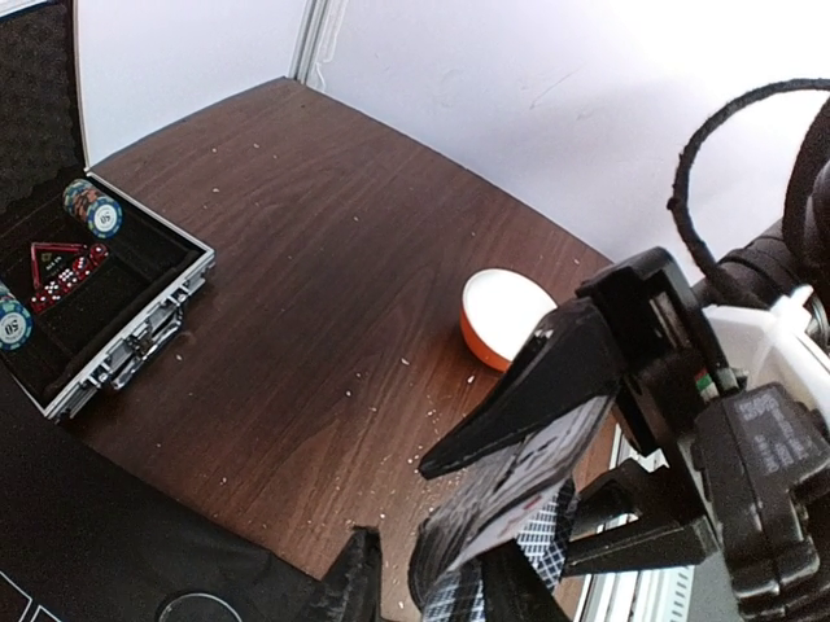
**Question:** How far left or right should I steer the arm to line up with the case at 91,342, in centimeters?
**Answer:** From here, 25 cm left.

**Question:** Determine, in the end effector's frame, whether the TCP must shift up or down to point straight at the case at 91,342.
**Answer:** Shift down.

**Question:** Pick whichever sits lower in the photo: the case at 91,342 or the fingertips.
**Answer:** In the photo, the fingertips appear lower than the case at 91,342.

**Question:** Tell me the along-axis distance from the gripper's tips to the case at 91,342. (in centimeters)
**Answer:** 16 cm.

